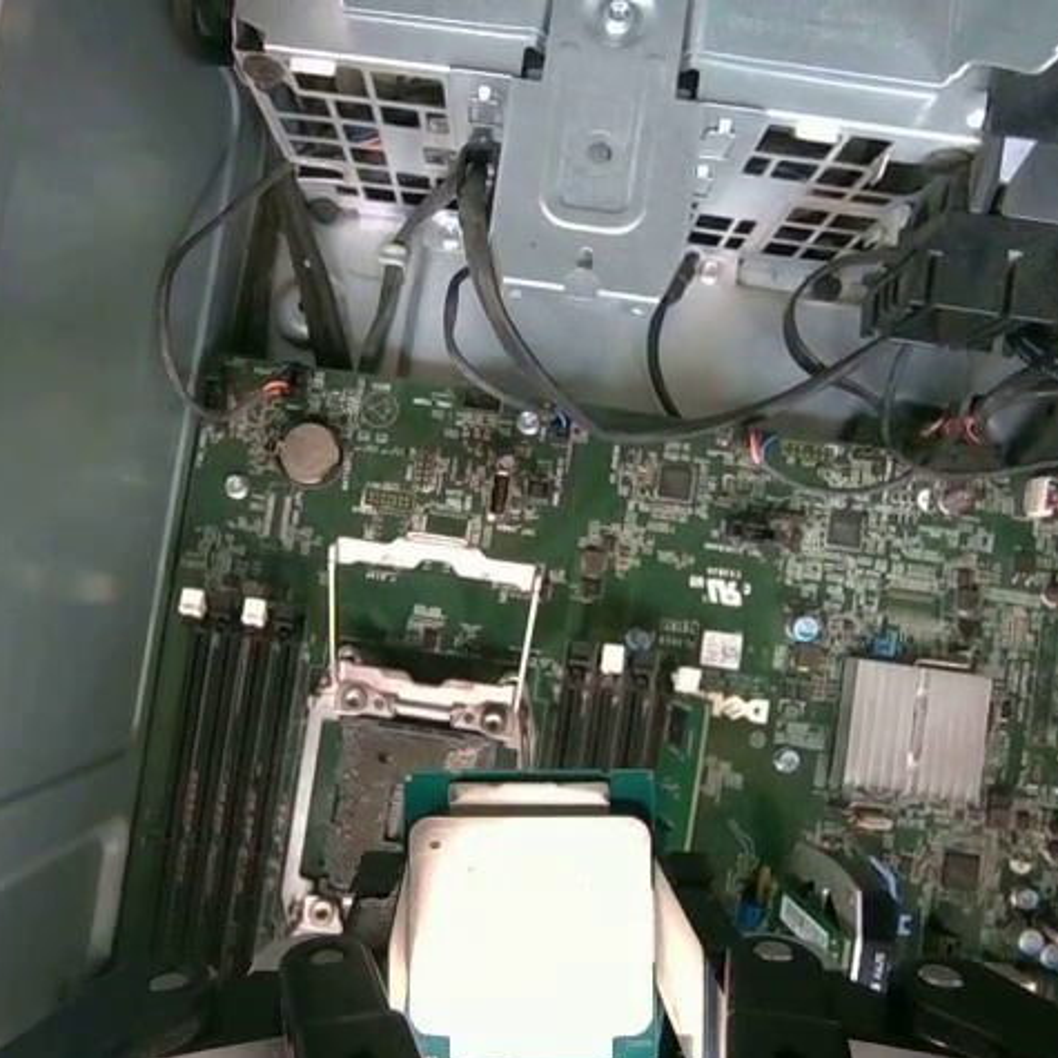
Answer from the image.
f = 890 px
The span of the finned heatsink from edge to edge is 4.6 centimetres.
The finned heatsink appears at a camera distance of 28.0 centimetres.
The distance from the cpu cover at pixel (435, 557) to the finned heatsink at pixel (914, 731) is 16.4 centimetres.
